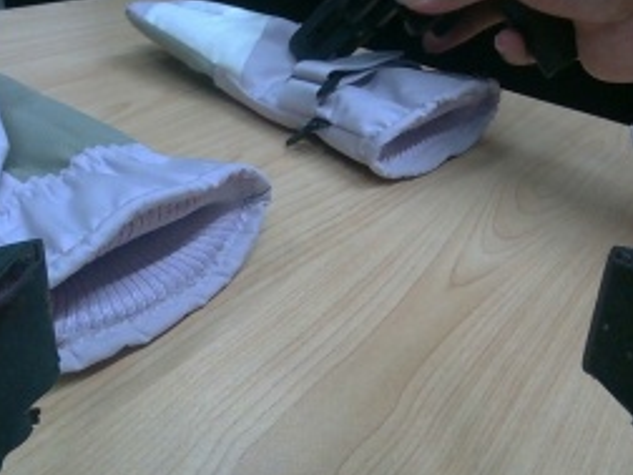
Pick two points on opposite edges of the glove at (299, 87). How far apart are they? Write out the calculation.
Actual span ~ 21.2 cm
Opposite edges: (164, 47), (477, 140)
Span in pixels = sqrt((477 - 164)**2 + (140 - 47)**2) = 327 px
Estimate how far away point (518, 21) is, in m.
0.248
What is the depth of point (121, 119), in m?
0.313
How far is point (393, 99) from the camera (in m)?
0.276
